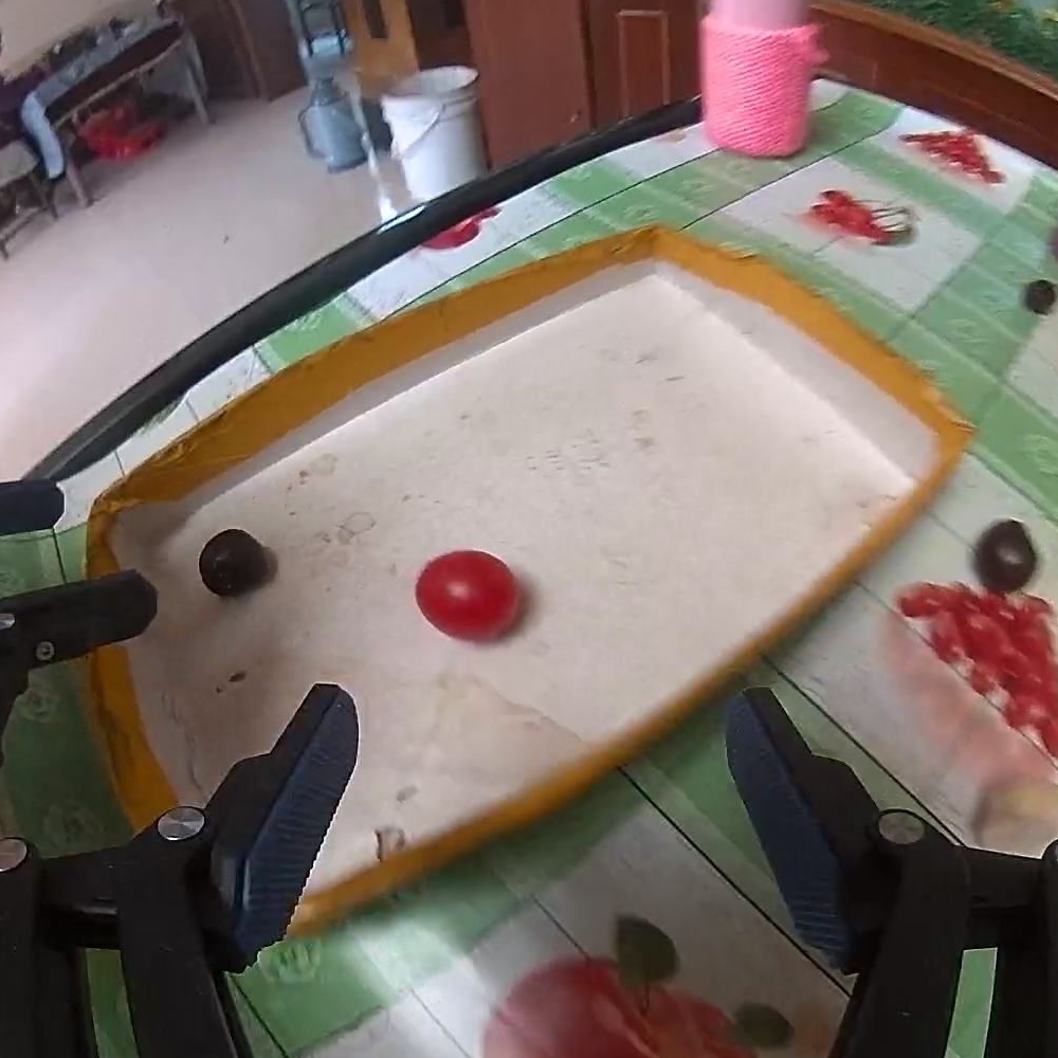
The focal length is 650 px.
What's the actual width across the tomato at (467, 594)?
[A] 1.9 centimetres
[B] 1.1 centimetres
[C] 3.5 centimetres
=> [C]
